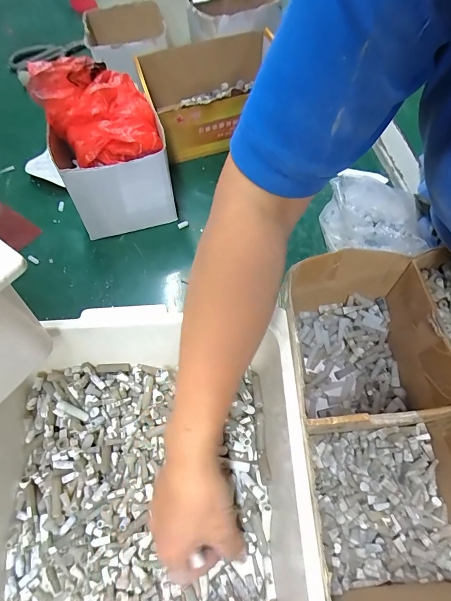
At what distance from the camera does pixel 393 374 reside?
358 millimetres

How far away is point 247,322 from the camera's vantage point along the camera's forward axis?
26.2cm

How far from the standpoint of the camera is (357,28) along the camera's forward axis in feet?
0.551

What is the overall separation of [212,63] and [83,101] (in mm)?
362

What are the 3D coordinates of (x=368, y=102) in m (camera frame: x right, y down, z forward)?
(0.078, -0.108, 0.190)

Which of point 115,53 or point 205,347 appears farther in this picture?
point 115,53

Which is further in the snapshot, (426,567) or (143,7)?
(143,7)

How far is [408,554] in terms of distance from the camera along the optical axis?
291 mm

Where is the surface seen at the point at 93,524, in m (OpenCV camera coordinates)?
(-0.118, 0.200, 0.309)

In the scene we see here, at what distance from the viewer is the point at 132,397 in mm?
360

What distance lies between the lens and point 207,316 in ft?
0.860

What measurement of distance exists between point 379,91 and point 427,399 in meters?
0.257

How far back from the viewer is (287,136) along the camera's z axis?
20.6cm

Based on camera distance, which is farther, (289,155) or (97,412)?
(97,412)

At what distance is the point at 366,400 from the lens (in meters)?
0.358

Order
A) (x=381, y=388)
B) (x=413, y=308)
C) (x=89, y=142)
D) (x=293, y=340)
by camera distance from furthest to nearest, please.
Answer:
(x=89, y=142) → (x=381, y=388) → (x=413, y=308) → (x=293, y=340)

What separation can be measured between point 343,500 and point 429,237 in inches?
12.56

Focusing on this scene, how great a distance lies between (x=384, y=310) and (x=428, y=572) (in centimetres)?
22.9

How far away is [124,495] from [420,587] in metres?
0.258

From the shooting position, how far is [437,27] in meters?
0.166

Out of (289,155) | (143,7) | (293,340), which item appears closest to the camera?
(289,155)

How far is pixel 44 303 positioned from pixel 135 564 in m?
0.313

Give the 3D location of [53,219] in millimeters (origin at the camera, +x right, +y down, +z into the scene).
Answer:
(-256, -120, 518)
